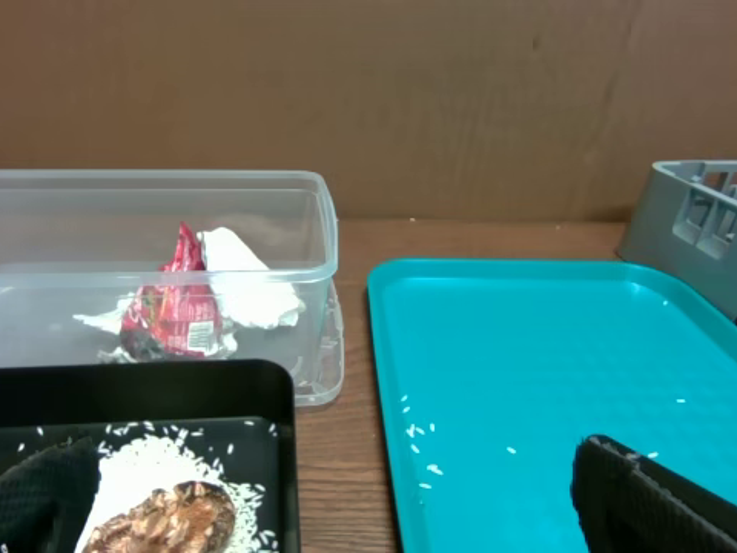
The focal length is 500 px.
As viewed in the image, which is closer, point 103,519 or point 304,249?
point 103,519

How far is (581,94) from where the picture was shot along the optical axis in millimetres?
578

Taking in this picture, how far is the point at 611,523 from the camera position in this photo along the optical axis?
0.086 metres

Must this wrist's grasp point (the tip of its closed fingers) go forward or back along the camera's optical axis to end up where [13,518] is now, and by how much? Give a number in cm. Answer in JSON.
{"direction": "back", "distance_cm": 2.6}

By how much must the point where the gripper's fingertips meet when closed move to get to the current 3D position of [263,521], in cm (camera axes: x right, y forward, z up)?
(-4.9, 16.4, -9.5)

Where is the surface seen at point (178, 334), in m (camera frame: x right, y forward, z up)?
(-0.118, 0.302, -0.036)

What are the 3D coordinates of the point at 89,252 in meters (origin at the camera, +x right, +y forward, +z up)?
(-0.258, 0.445, 0.022)

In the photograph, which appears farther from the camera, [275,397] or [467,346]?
[467,346]

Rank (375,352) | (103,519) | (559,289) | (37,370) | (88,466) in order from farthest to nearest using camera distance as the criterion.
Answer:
(559,289), (375,352), (37,370), (103,519), (88,466)

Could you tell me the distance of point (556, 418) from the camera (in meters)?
0.340

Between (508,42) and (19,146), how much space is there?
0.570 m

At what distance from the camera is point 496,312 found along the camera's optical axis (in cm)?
45.1

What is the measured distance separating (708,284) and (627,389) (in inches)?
7.24

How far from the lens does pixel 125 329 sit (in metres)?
0.295

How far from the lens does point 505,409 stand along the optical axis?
1.130 ft

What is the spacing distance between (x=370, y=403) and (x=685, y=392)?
22.9 cm

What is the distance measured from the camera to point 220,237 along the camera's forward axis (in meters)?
0.429

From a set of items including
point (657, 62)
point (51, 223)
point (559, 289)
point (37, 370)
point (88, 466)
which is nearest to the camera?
point (88, 466)

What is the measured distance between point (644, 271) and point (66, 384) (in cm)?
51.2

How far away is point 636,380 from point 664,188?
0.244 metres

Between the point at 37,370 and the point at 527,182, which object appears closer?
the point at 37,370

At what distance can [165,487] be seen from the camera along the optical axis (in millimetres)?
265

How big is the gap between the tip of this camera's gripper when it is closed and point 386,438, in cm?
21.6

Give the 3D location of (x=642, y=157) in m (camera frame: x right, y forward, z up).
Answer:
(0.332, 0.625, 0.145)

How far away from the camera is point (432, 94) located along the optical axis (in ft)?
1.851

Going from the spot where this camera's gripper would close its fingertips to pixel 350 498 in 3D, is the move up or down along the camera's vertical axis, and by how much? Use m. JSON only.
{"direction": "down", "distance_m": 0.090}

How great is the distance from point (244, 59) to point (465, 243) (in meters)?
0.317
